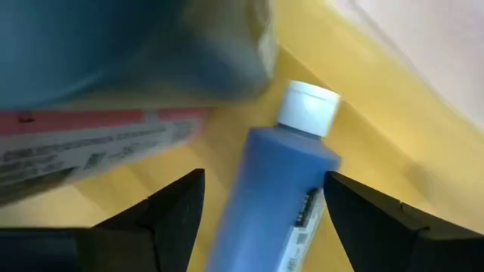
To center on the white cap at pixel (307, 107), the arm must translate right.
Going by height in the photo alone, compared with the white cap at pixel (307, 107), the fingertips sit lower.
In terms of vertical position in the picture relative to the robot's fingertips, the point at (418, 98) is further up.
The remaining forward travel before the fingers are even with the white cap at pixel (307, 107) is 2.1 centimetres.
